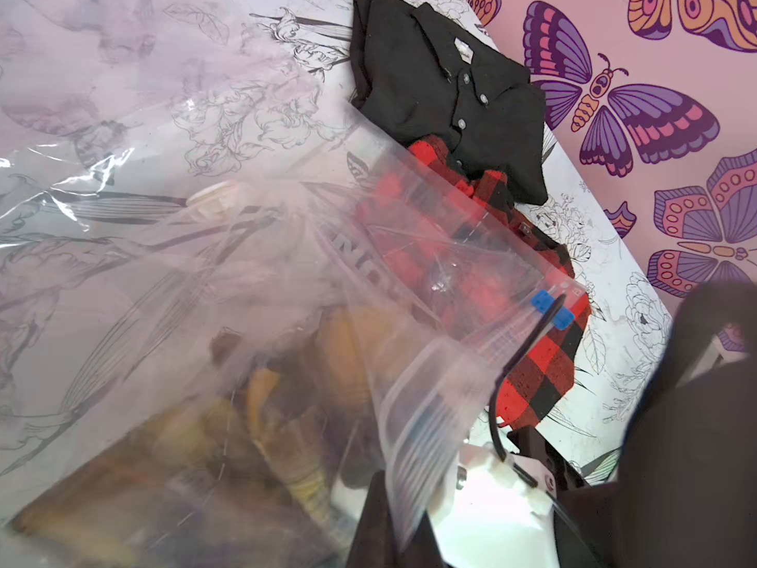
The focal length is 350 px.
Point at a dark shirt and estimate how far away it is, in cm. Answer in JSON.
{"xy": [425, 93], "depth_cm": 44.0}
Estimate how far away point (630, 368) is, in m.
0.47
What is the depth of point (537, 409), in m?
0.35
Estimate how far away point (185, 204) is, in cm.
31.9
